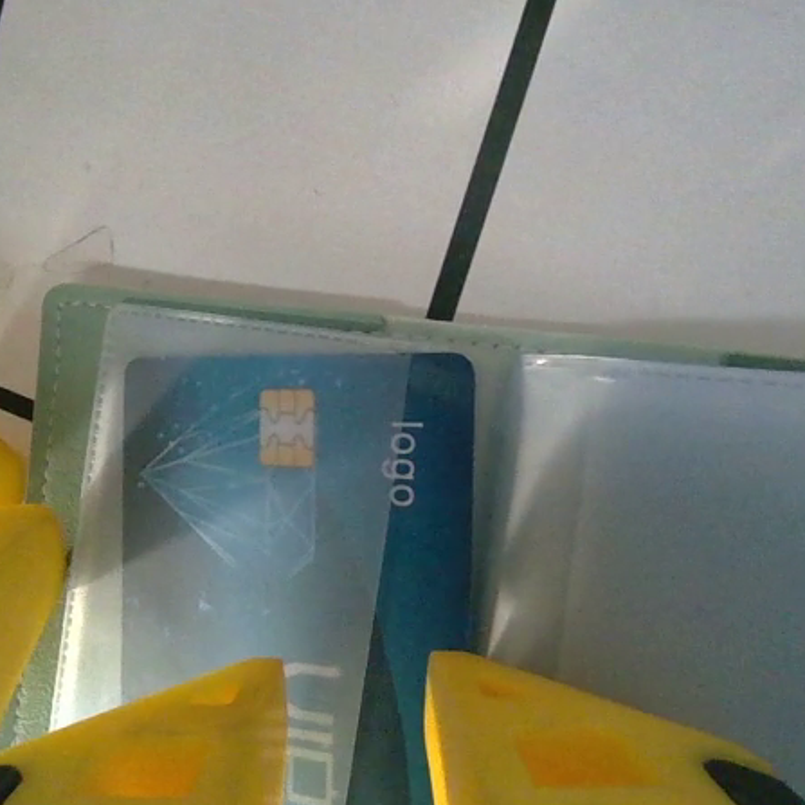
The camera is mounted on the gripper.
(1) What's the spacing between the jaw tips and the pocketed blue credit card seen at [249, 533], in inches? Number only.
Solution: 1.1
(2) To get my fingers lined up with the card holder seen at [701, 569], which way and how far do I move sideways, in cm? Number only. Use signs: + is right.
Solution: 4.0
